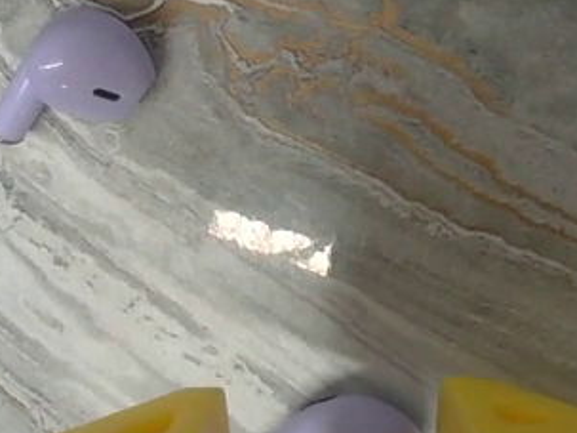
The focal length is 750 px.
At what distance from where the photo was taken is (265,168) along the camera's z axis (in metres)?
0.103

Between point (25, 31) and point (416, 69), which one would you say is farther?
point (25, 31)

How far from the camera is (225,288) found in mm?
113

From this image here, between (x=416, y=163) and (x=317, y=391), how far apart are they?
39mm

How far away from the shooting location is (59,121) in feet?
0.385

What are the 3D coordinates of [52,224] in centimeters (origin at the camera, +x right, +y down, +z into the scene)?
(-3.9, 0.1, 12.5)

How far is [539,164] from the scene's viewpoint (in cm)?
8.6

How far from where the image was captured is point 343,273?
103mm

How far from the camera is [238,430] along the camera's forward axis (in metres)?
0.122

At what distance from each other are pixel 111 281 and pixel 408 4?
0.067m

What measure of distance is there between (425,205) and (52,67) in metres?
0.052

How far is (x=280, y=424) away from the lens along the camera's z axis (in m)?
0.117

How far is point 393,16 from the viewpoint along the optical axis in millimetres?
88

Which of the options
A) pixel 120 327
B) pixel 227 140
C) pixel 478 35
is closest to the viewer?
pixel 478 35

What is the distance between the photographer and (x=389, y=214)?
97 mm

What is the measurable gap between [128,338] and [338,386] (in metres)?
0.037

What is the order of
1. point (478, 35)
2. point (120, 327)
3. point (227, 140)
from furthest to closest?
point (120, 327) → point (227, 140) → point (478, 35)

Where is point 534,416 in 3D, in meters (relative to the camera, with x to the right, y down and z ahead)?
(0.026, 0.021, 0.080)

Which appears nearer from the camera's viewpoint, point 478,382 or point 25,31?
point 478,382

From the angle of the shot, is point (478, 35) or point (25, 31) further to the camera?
point (25, 31)

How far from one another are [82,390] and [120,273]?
26 millimetres

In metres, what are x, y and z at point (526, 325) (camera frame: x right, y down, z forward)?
(0.030, 0.013, 0.094)

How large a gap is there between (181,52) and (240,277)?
1.32 inches
